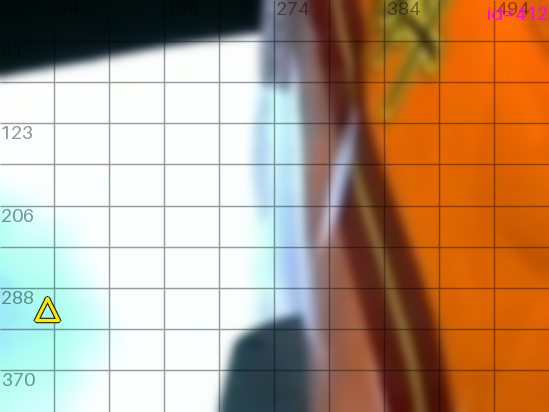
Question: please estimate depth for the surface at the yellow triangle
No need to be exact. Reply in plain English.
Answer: Measured from the camera, the surface at the yellow triangle is 39 centimetres away.

